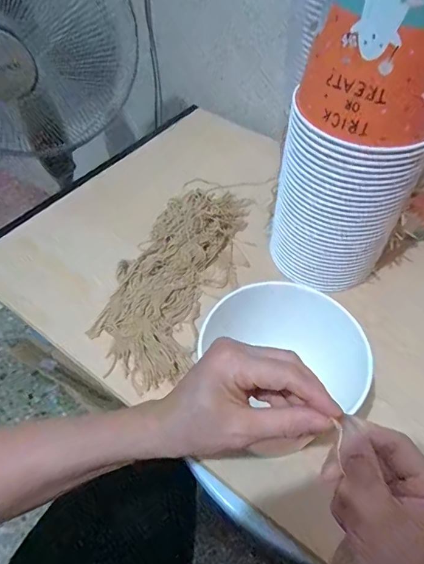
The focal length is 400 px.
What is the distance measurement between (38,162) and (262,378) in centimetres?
83.1

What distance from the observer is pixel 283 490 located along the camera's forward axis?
441mm

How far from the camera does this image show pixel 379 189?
51.4 cm

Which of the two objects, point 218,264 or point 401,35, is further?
point 218,264

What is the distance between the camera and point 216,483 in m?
0.449

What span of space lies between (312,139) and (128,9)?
2.117 feet

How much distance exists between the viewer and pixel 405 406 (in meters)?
0.496

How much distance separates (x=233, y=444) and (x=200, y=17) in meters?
0.930

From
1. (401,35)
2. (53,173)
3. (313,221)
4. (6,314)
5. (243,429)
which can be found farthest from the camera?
(6,314)

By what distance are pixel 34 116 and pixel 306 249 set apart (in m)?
0.598

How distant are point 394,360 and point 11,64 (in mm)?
754

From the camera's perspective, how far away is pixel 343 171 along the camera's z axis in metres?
0.508

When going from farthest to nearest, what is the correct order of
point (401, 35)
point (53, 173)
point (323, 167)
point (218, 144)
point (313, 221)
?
point (53, 173) > point (218, 144) > point (313, 221) > point (323, 167) > point (401, 35)

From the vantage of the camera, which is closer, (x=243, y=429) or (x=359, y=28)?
(x=243, y=429)

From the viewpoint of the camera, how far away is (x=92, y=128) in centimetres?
89.8

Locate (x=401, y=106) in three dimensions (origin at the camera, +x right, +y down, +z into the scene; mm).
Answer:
(181, -166, 387)

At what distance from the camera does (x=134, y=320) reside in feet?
1.806

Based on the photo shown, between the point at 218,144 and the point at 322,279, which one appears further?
the point at 218,144

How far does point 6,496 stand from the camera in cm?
30.5

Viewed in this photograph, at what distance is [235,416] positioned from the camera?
276 millimetres

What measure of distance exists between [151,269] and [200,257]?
7.8cm

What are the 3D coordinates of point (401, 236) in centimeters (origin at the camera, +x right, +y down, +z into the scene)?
(26.0, -6.1, 55.2)

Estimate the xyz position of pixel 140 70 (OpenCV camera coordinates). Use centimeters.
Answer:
(-16.5, -49.2, 96.1)
